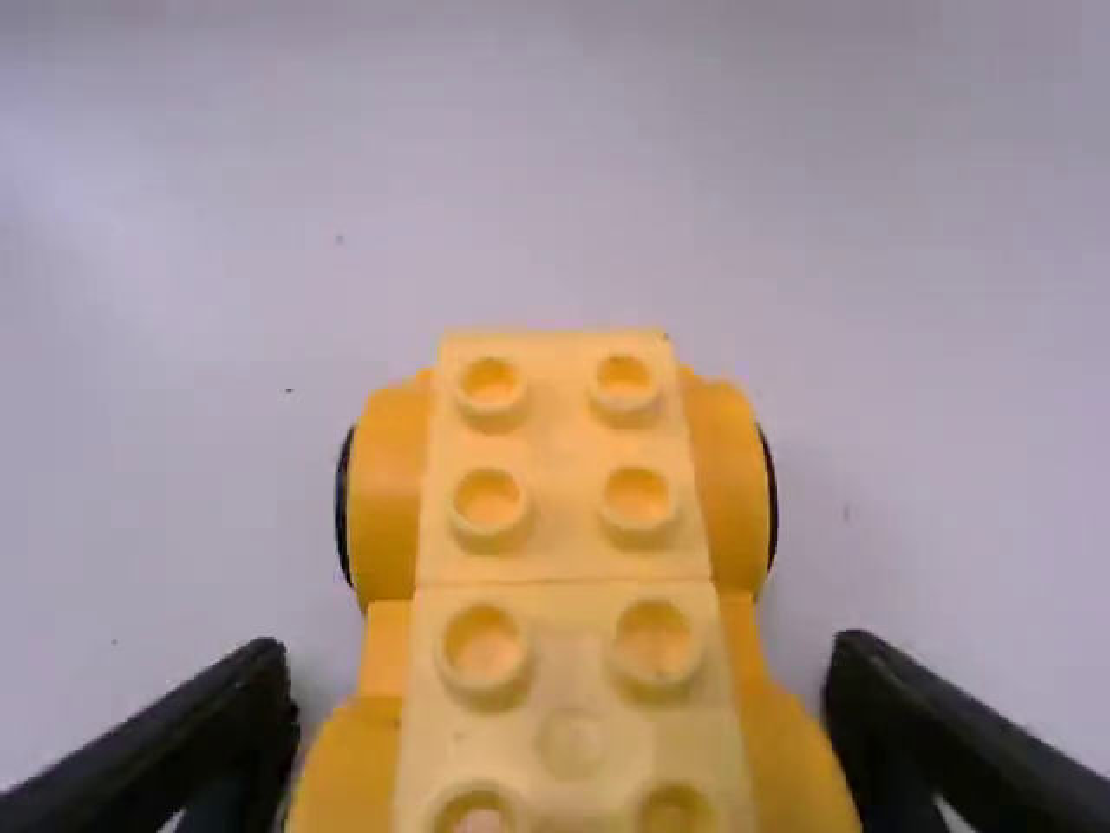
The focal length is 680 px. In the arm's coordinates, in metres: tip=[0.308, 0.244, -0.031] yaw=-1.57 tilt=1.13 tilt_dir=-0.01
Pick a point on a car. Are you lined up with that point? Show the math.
Car: at (564, 523)
Going straight down, the gripper lands at: (562, 673)
Gap right in the image: about -0.001 m
Gap up in the image: about 0.007 m
Image right, in the arm's axes = (cos(yaw), sin(yaw)) = (cos(-1.57), sin(-1.57)) = (0.001, -1.000)
Image up, in the arm's axes = (-sin(yaw), cos(yaw)) = (1.000, 0.001)
Move = gap right * image right + gap up * image up = -0.001 * (0.001, -1.000) + 0.007 * (1.000, 0.001) = (0.007, 0.001) m
Goal = tip + move = (0.308, 0.244) + (0.007, 0.001) = (0.315, 0.245) m
Distance to move = sqrt(0.007^2 + 0.001^2) = 0.007 m
Lined up (within 0.02 m)? 0.007 < 0.02, so yes
